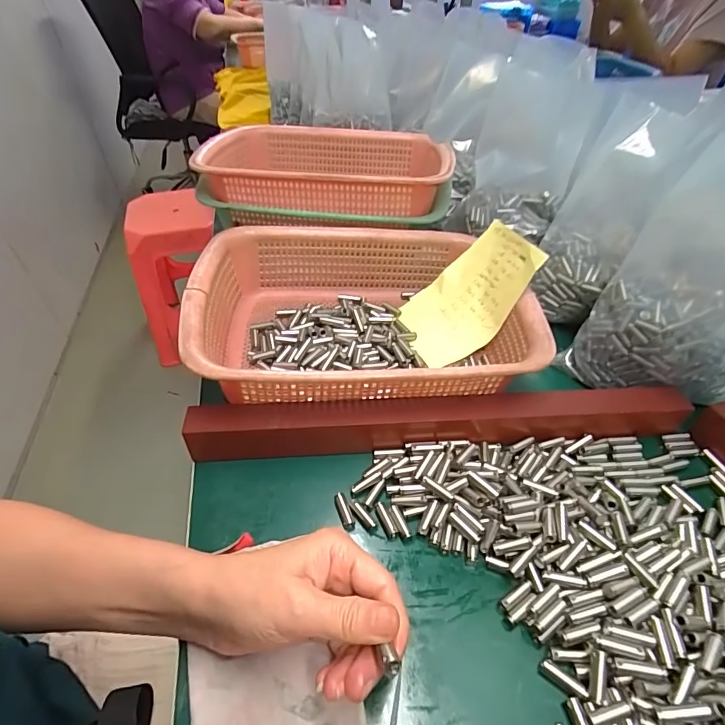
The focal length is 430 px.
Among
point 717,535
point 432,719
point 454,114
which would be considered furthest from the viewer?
point 454,114

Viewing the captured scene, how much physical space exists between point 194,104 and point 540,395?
2.08 metres

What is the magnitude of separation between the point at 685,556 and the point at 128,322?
5.787ft

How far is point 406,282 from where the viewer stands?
49.9cm

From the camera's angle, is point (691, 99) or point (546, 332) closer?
point (546, 332)

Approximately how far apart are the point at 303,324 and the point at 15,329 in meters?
1.64

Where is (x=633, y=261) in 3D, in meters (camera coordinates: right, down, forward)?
(0.244, -0.091, 0.390)

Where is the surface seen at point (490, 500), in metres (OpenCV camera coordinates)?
(0.090, 0.096, 0.303)

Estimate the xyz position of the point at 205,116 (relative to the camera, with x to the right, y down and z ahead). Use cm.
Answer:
(-68.3, -107.3, 188.7)

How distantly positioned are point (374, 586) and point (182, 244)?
1228mm

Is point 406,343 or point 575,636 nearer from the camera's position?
point 575,636

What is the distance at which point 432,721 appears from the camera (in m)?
0.23

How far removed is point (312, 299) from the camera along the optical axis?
1.572ft

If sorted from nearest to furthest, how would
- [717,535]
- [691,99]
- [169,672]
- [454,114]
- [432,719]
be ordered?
[432,719], [717,535], [169,672], [691,99], [454,114]

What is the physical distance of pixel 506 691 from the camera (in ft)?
0.78

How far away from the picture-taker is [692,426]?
366 millimetres

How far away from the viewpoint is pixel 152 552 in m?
0.24

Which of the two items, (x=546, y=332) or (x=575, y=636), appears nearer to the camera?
(x=575, y=636)

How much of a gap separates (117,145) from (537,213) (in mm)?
1963

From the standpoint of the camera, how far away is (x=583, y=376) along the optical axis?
0.41 m

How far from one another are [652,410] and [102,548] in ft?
1.32

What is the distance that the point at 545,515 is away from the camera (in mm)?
300

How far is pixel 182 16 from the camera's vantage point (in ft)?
5.01
